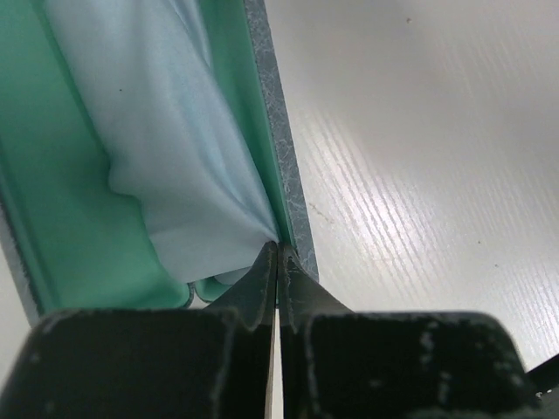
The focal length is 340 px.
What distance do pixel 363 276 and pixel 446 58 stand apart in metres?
0.129

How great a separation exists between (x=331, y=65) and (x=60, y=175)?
143 millimetres

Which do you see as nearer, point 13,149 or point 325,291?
point 325,291

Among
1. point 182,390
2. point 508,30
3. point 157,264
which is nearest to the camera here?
point 182,390

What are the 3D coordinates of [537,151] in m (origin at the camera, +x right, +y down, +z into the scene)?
(0.150, -0.036, 0.199)

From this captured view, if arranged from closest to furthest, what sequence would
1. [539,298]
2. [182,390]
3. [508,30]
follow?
[182,390], [508,30], [539,298]

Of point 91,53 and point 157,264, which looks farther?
point 157,264

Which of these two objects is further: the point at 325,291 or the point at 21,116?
the point at 21,116

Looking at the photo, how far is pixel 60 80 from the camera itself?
15.1 centimetres

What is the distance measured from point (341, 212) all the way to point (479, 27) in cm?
12.7

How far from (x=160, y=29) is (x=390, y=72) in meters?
0.118

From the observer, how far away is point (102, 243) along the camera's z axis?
16.0 centimetres

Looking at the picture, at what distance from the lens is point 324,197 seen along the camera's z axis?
0.188m

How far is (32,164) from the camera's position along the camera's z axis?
0.150 m

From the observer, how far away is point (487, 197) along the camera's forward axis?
0.199 m

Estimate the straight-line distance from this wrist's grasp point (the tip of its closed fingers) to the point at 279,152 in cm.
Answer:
4.4

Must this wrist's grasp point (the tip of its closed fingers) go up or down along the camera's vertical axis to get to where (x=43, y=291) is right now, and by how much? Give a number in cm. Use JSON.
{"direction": "down", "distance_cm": 1.9}

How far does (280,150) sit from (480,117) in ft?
0.404

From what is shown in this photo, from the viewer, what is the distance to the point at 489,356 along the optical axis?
3.2 cm

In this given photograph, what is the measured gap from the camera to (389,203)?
0.193 metres

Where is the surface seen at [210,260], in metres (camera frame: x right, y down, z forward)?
(-0.034, 0.023, 0.163)

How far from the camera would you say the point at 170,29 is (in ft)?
0.470

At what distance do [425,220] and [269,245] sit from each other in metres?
0.103

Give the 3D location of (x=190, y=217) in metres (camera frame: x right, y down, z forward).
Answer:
(-0.042, 0.003, 0.158)

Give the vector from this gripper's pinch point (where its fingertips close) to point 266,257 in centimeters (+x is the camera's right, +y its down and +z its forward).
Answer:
(-0.4, -0.1, -2.3)

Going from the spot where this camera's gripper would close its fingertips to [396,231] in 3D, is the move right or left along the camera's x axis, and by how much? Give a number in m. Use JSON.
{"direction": "right", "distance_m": 0.067}

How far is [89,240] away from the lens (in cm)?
15.8
